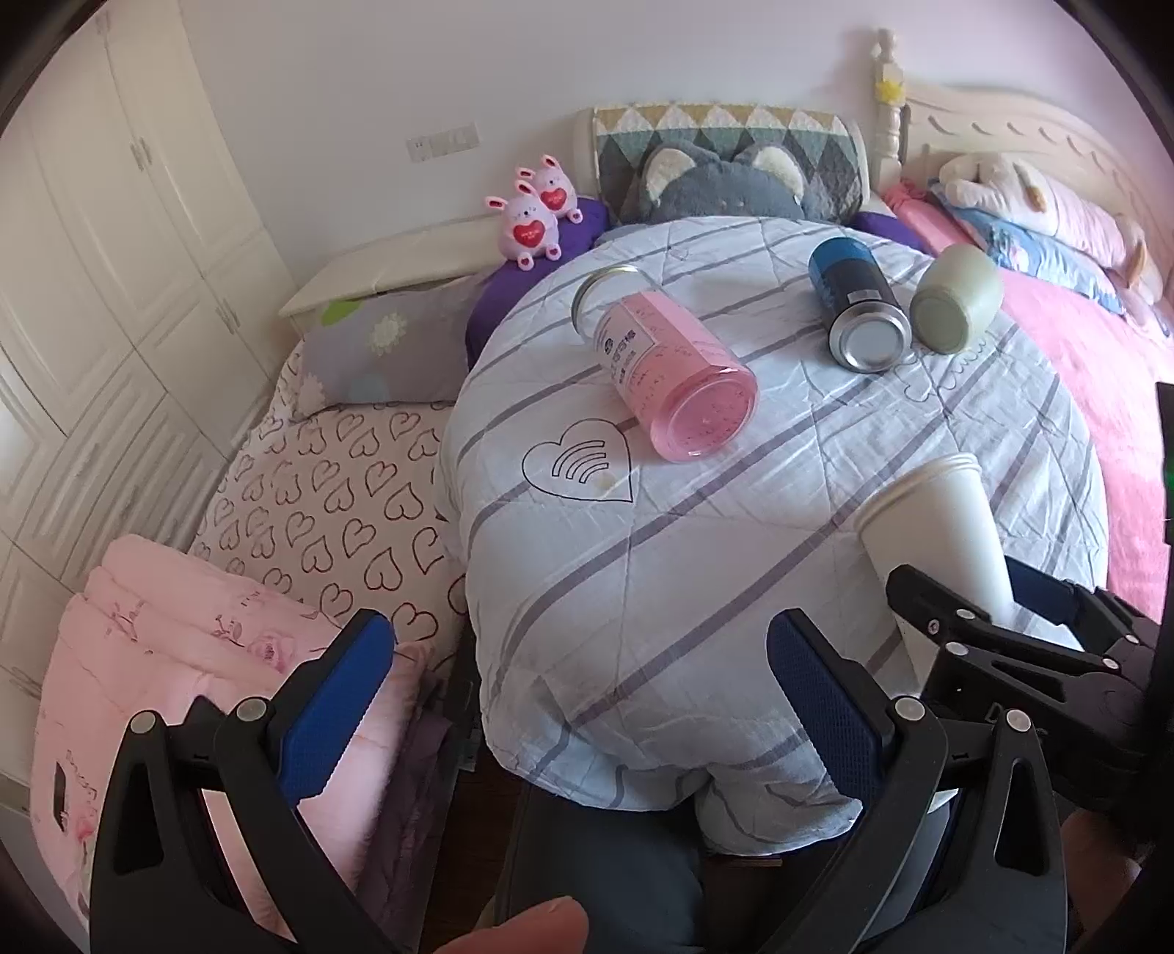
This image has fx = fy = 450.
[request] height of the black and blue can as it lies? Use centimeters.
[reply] 5.7cm
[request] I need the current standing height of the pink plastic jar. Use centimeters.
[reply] 6.2cm
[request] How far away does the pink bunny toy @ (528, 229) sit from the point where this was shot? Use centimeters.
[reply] 71.0cm
